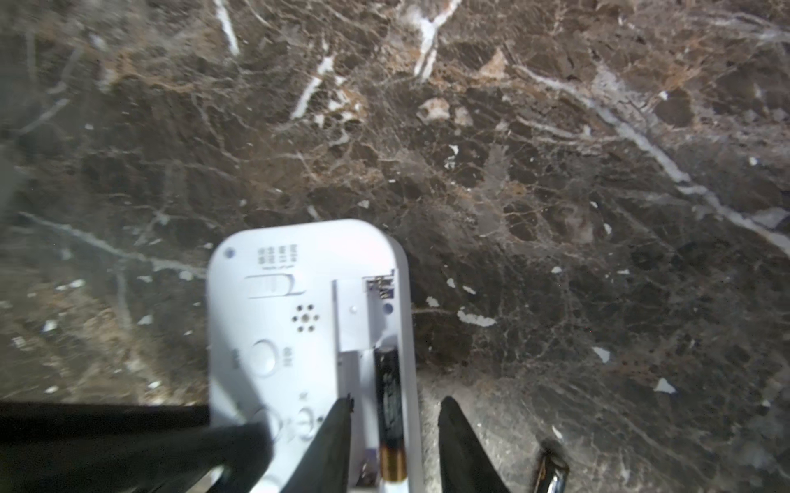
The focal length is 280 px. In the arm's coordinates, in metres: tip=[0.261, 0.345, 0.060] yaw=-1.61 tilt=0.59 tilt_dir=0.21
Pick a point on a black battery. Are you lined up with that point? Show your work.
Black battery: at (388, 384)
Spot straight below the gripper: (394, 408)
Gap right in the picture ≈ -0.002 m
Gap up in the picture ≈ 0.008 m
Picture right, in the arm's axes = (cos(yaw), sin(yaw)) = (cos(-1.61), sin(-1.61)) = (-0.039, -0.999)
Picture up, in the arm's axes = (-sin(yaw), cos(yaw)) = (0.999, -0.039)
Move = gap right · picture right + gap up · picture up = -0.002 · (-0.039, -0.999) + 0.008 · (0.999, -0.039) = (0.008, 0.002) m
New position = tip + move = (0.261, 0.345) + (0.008, 0.002) = (0.269, 0.347) m
Distance to move = √(0.008² + 0.002²) = 0.008 m
Lined up (within 0.02 m)? 0.008 < 0.02, so yes
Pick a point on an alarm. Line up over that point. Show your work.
Alarm: at (277, 324)
Spot straight below the gripper: (394, 408)
Gap right in the picture ≈ -0.043 m
Gap up in the picture ≈ 0.026 m
Picture right, in the arm's axes = (cos(yaw), sin(yaw)) = (cos(-1.61), sin(-1.61)) = (-0.039, -0.999)
Picture up, in the arm's axes = (-sin(yaw), cos(yaw)) = (0.999, -0.039)
Move = gap right · picture right + gap up · picture up = -0.043 · (-0.039, -0.999) + 0.026 · (0.999, -0.039) = (0.028, 0.042) m
New position = tip + move = (0.261, 0.345) + (0.028, 0.042) = (0.289, 0.387) m
Distance to move = √(0.028² + 0.042²) = 0.050 m
Lined up before moving (within 0.02 m)? 0.050 ≥ 0.02, so no
